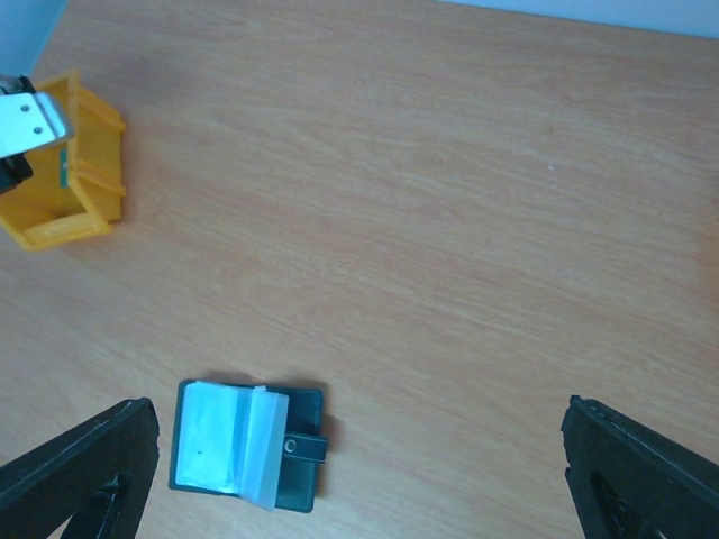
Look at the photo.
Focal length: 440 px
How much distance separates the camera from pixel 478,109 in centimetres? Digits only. 43.6
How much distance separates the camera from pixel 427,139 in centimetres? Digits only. 44.3
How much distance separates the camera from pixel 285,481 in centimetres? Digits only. 38.4
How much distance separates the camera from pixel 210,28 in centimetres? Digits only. 55.2
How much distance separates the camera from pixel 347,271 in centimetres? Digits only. 43.5
